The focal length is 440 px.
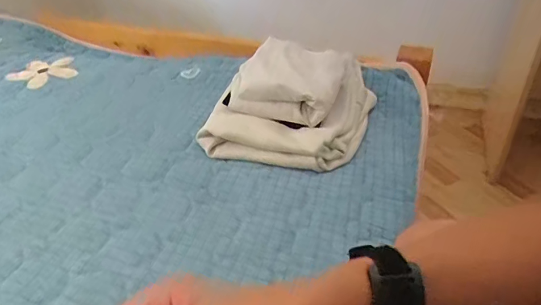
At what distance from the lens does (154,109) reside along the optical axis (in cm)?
80.7

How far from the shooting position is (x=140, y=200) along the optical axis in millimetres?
608

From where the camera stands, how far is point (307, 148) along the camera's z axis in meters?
0.660

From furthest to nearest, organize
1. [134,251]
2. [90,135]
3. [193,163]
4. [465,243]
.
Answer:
[90,135] > [193,163] > [134,251] > [465,243]

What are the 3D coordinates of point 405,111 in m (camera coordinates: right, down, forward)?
(0.257, -0.078, 0.833)

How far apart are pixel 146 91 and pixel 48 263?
0.431 meters

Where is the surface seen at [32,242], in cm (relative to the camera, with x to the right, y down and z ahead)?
(-29.7, 11.2, 54.6)

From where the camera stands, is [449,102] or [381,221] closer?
[381,221]

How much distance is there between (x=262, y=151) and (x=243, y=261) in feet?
0.696

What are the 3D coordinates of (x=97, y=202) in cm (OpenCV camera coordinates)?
(-24.0, 6.9, 60.6)

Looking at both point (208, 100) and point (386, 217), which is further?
point (208, 100)

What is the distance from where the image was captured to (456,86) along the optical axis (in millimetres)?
1897

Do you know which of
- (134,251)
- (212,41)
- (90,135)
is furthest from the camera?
(212,41)

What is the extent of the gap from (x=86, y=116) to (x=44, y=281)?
0.387 meters

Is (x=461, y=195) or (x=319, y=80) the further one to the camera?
(x=461, y=195)

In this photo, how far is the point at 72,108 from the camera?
0.831 meters

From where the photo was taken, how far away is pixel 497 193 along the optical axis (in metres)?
1.327

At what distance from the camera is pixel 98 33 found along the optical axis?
1.140 meters

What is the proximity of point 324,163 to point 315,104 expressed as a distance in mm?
95

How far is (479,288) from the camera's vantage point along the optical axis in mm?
319

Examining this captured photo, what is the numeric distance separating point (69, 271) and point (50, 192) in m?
0.169

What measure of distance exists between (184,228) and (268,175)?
0.158m

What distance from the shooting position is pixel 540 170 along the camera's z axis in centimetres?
142.6
